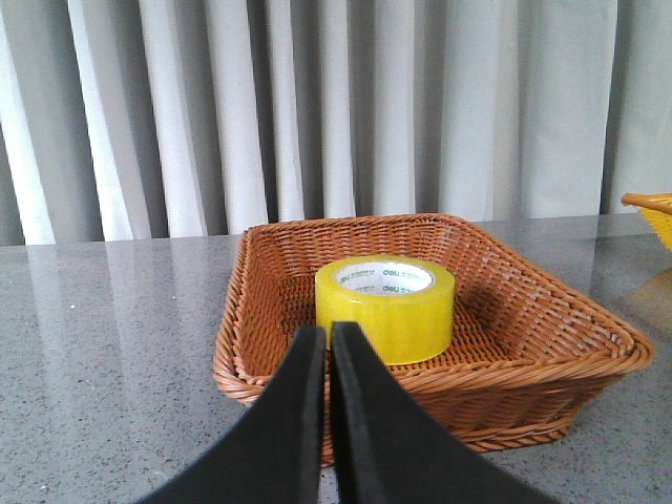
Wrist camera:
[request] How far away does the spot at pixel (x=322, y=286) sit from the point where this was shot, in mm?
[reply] The depth is 395 mm.
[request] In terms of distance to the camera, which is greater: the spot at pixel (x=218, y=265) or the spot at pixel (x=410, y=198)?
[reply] the spot at pixel (x=410, y=198)
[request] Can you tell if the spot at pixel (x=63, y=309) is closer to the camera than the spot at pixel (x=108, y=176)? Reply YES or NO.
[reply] YES.
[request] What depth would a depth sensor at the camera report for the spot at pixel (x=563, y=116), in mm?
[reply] Its depth is about 755 mm.
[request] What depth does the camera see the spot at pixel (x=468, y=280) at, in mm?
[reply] The depth is 489 mm.
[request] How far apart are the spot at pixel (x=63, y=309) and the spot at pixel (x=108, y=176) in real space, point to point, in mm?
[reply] About 255 mm, straight-line.
